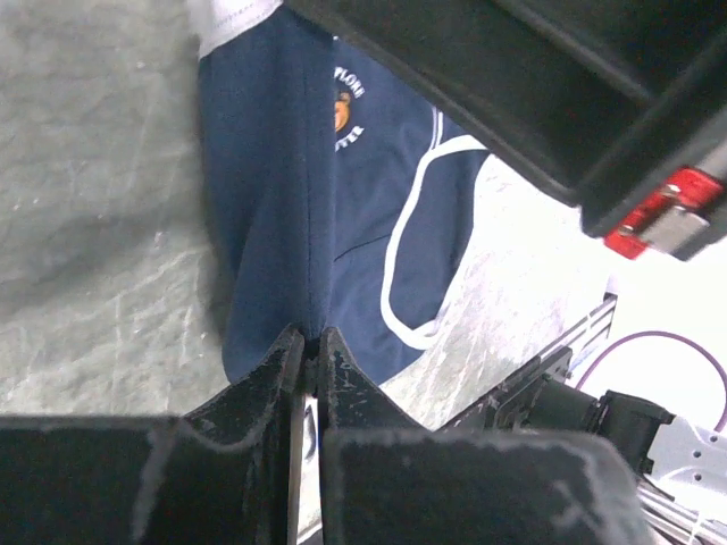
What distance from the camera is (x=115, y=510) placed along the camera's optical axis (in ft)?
0.097

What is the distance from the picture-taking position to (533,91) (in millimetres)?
102

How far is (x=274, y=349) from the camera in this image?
11.6 cm

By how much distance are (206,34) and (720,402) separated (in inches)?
31.29

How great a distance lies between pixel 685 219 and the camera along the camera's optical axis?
0.293ft

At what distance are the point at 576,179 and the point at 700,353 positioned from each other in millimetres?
738

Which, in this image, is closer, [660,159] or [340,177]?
[660,159]

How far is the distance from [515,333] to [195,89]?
39.7 cm

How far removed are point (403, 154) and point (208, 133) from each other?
0.395ft

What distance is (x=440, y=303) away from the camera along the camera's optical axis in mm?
352

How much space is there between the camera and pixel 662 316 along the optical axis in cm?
71.7

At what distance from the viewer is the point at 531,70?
0.329ft

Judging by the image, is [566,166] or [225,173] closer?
[566,166]

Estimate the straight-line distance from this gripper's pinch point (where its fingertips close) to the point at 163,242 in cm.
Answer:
7.8

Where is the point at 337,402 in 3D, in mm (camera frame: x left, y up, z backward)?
(5, -23, -86)

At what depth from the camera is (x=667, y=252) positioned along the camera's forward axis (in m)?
0.094

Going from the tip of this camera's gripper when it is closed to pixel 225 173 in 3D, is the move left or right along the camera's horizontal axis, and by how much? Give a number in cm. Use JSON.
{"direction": "left", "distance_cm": 3.6}

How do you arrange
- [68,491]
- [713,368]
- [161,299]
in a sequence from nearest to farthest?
1. [68,491]
2. [161,299]
3. [713,368]

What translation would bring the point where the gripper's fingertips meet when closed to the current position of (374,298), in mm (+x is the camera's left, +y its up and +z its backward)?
(-21, 4, -137)

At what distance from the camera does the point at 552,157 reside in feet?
0.337

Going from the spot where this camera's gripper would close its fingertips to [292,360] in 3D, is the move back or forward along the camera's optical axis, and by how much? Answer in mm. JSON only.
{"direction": "back", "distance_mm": 39}

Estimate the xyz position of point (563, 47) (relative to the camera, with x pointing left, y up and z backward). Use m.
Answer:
(-0.037, 0.042, -0.093)

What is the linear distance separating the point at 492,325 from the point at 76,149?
0.366 meters

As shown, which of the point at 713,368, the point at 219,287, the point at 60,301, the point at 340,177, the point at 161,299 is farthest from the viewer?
the point at 713,368

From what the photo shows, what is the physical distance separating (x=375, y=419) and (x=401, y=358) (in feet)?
0.833

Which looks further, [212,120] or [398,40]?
[212,120]

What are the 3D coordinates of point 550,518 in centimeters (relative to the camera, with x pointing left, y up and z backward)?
(-1.2, -1.5, -3.1)
